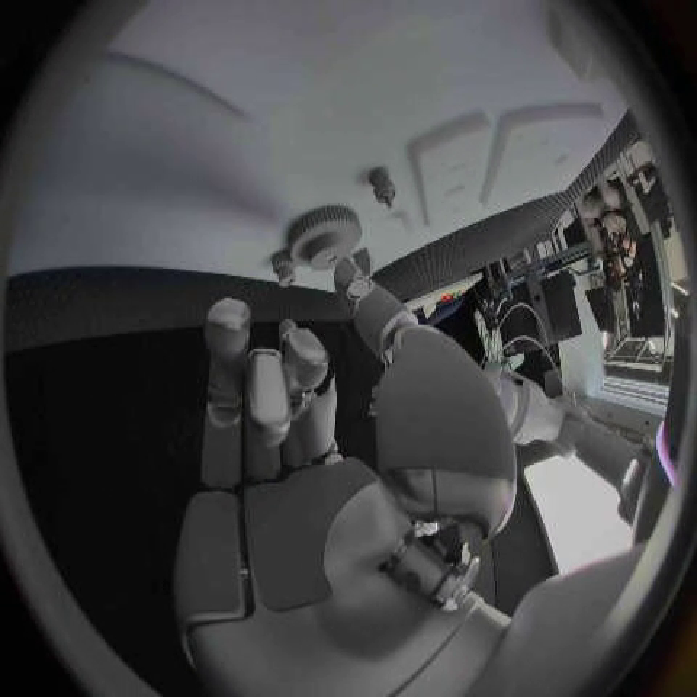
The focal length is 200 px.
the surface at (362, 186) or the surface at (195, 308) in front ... the surface at (362, 186)
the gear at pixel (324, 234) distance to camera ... 12.9 cm
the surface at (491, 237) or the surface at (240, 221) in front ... the surface at (240, 221)
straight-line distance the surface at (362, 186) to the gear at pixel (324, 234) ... 3.7 cm
